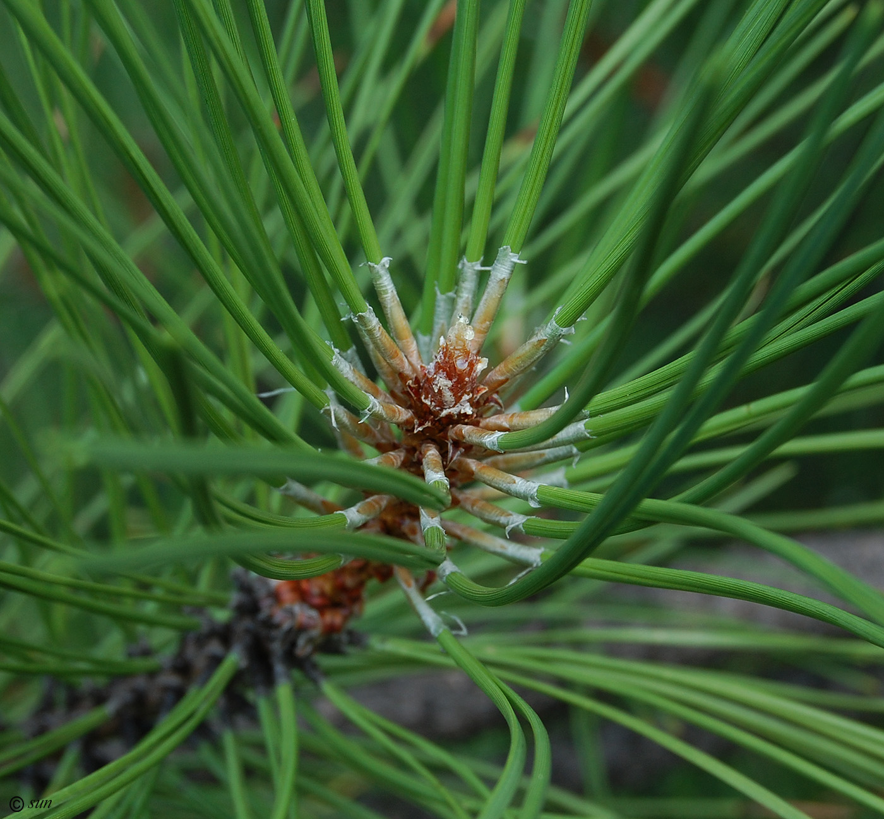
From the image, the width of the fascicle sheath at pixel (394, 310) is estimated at 0.2 centimeters.
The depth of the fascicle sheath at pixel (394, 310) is 11.5 centimeters.
